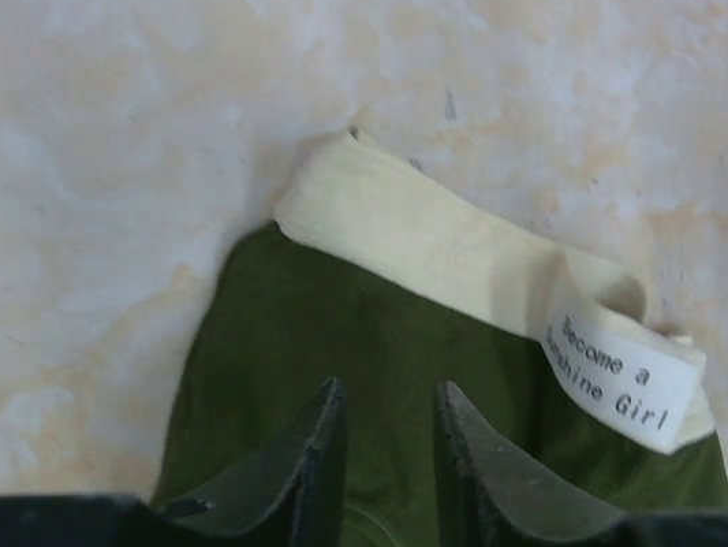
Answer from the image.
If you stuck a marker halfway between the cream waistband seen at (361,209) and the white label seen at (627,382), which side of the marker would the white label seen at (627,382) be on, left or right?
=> right
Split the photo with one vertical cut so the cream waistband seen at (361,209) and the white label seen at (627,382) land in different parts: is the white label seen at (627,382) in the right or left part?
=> right
